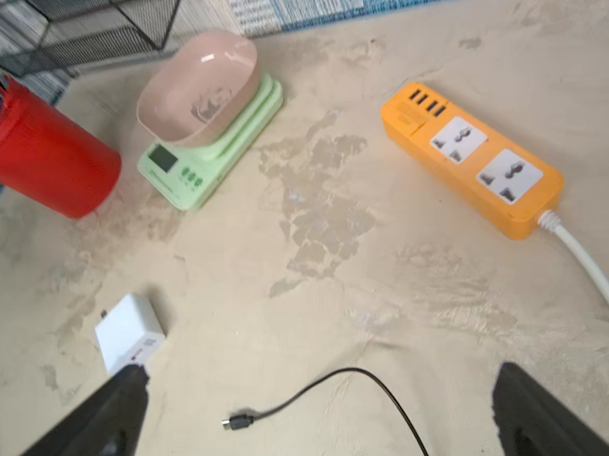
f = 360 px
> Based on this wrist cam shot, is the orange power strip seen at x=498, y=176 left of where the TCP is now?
no
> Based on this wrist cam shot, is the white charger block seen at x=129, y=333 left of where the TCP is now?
yes
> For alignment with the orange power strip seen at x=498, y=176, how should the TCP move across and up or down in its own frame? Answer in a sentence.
The alignment correction needed for the orange power strip seen at x=498, y=176 in the gripper frame is 0.136 m to the right and 0.030 m down.
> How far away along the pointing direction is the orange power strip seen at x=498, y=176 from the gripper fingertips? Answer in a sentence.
In the gripper's forward direction, the gap from the tips to the orange power strip seen at x=498, y=176 measures 0.190 m.
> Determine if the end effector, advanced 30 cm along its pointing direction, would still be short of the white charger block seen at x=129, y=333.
no
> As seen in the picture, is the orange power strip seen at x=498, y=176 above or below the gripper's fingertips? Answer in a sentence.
In the picture, the orange power strip seen at x=498, y=176 is above the gripper's fingertips.
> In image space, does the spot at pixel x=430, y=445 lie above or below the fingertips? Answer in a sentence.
The spot at pixel x=430, y=445 appears below the fingertips in the image.
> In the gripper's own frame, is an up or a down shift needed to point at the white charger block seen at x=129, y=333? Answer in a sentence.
To aim directly at the white charger block seen at x=129, y=333, the end effector must shift, in its own frame, down.
